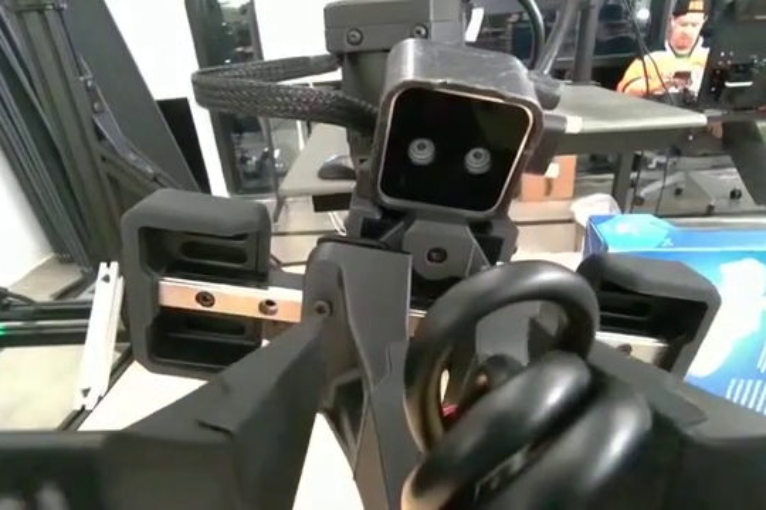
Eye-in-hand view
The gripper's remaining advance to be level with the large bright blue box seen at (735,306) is 19.1 centimetres.
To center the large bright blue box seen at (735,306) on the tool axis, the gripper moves 23.3 centimetres to the right and 9.1 centimetres down.
